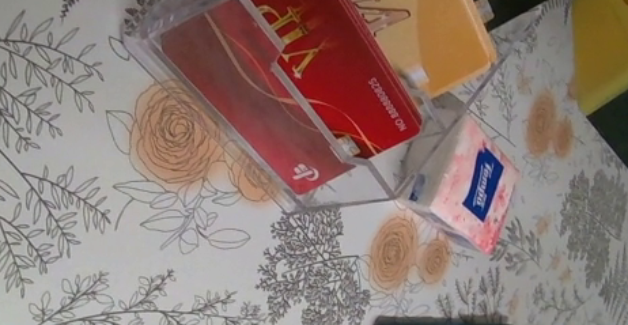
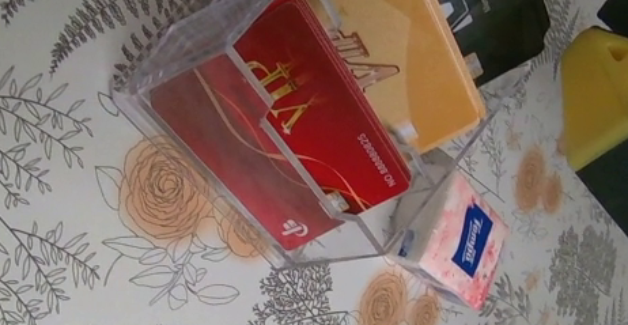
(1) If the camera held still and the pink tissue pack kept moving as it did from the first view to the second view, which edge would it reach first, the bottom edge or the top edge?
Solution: the bottom edge
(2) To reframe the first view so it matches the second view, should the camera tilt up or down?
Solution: up
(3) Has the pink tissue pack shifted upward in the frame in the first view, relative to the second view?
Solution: yes
